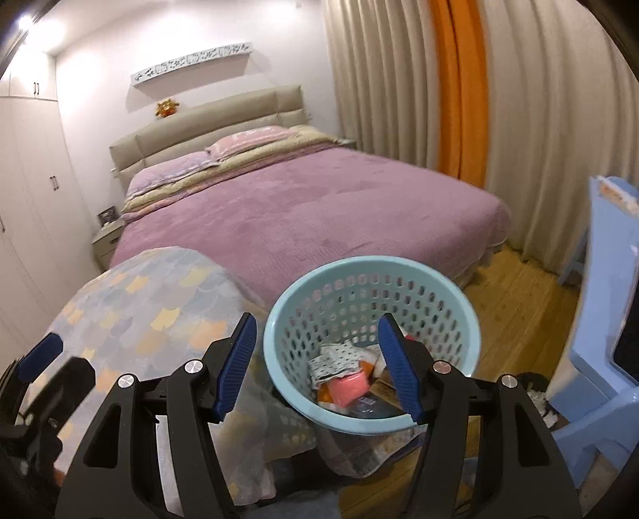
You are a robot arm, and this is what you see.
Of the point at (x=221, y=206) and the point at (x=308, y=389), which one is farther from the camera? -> The point at (x=221, y=206).
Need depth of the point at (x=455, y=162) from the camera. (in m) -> Roughly 1.482 m.
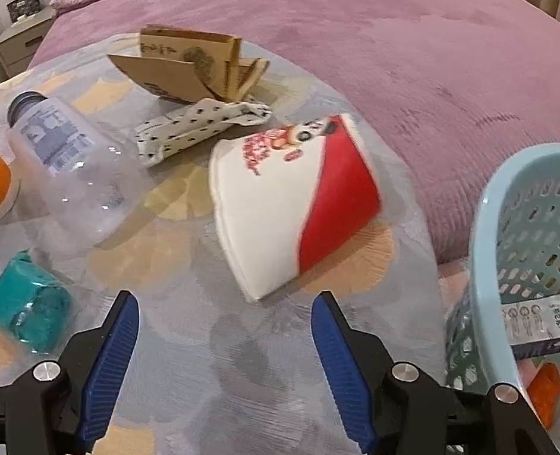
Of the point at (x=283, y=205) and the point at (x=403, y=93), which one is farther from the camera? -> The point at (x=403, y=93).
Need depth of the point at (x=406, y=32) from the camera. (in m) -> Roughly 0.687 m.
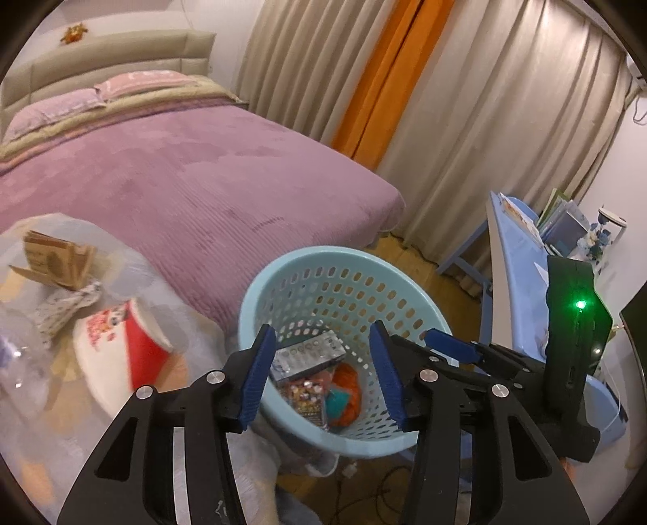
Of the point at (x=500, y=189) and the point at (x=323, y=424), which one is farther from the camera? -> The point at (x=500, y=189).
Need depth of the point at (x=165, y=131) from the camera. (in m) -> Roughly 0.845 m.
